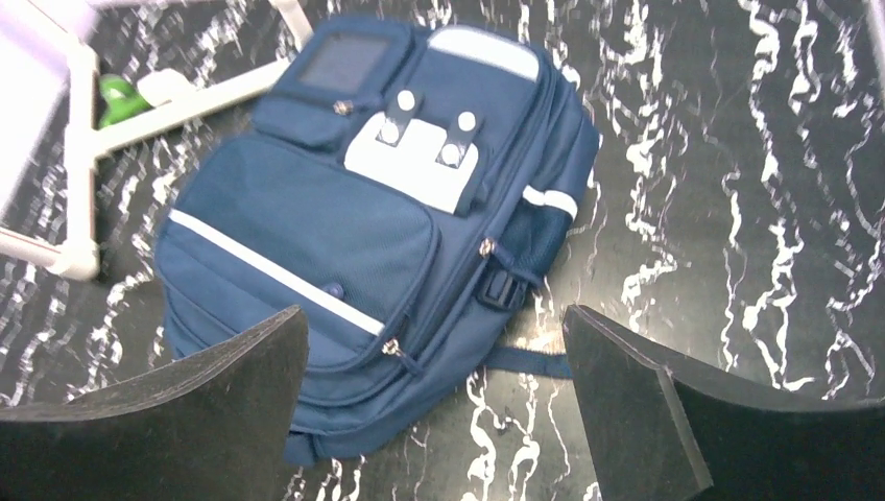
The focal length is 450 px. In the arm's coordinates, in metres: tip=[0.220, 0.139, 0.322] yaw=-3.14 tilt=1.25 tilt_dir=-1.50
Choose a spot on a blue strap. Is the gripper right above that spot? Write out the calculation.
Blue strap: pixel (511, 359)
Where the gripper would land: (508, 389)
Offset right in the image ≈ 0.006 m
Offset up in the image ≈ 0.028 m
Image right, in the arm's axes = (cos(yaw), sin(yaw)) = (cos(-3.14), sin(-3.14)) = (-1.000, -0.002)
Image up, in the arm's axes = (-sin(yaw), cos(yaw)) = (0.002, -1.000)
Move = offset right × image right + offset up × image up = 0.006 × (-1.000, -0.002) + 0.028 × (0.002, -1.000) = (-0.006, -0.028) m
Target = tip + move = (0.220, 0.139) + (-0.006, -0.028) = (0.214, 0.111) m
Distance to move = √((-0.006)² + (-0.028)²) = 0.029 m
Lined up (within 0.02 m)? 0.029 ≥ 0.02, so no
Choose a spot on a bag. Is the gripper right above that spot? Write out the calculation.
Bag: pixel (379, 213)
Where the gripper would land: (508, 389)
Offset right in the image ≈ -0.082 m
Offset up in the image ≈ 0.123 m
Image right, in the arm's axes = (cos(yaw), sin(yaw)) = (cos(-3.14), sin(-3.14)) = (-1.000, -0.002)
Image up, in the arm's axes = (-sin(yaw), cos(yaw)) = (0.002, -1.000)
Move = offset right × image right + offset up × image up = -0.082 × (-1.000, -0.002) + 0.123 × (0.002, -1.000) = (0.082, -0.123) m
Target = tip + move = (0.220, 0.139) + (0.082, -0.123) = (0.302, 0.016) m
Distance to move = √(0.082² + (-0.123)²) = 0.148 m
Lined up (within 0.02 m)? 0.148 ≥ 0.02, so no
